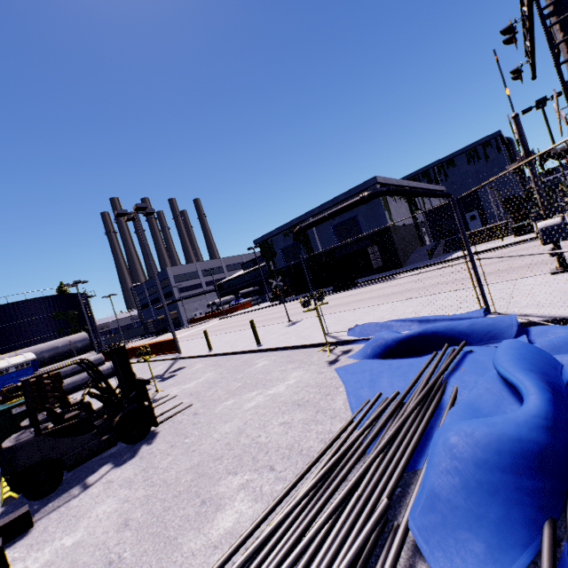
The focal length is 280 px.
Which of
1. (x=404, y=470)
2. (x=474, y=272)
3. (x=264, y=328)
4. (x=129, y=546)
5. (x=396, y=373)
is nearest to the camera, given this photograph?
(x=404, y=470)

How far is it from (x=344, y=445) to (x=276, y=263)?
4224 cm

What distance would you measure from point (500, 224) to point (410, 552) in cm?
3827

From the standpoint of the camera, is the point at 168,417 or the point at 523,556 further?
the point at 168,417

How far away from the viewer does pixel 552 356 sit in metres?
4.07

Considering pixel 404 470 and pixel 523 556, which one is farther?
pixel 404 470

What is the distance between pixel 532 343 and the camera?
5117 mm

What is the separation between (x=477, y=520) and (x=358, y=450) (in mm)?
1494

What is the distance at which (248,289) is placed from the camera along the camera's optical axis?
2409 inches

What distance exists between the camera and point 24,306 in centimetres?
4316

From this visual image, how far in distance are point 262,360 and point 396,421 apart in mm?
7013

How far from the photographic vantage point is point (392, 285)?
21.4 meters

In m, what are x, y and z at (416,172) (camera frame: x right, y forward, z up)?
(25.94, 55.53, 21.78)

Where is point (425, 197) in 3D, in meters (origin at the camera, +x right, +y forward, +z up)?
(21.81, 43.75, 13.33)

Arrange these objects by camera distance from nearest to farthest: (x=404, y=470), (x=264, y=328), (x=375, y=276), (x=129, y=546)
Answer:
(x=404, y=470) → (x=129, y=546) → (x=264, y=328) → (x=375, y=276)

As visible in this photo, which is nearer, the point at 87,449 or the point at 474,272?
the point at 87,449

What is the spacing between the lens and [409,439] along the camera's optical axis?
136 inches

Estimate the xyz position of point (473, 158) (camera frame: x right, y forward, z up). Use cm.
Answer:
(3342, 5009, 2215)

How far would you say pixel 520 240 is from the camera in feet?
70.8

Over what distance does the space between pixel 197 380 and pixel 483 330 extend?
9.14m

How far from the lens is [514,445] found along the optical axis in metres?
2.43

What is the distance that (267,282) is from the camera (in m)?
60.9

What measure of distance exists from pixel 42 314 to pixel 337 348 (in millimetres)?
53126
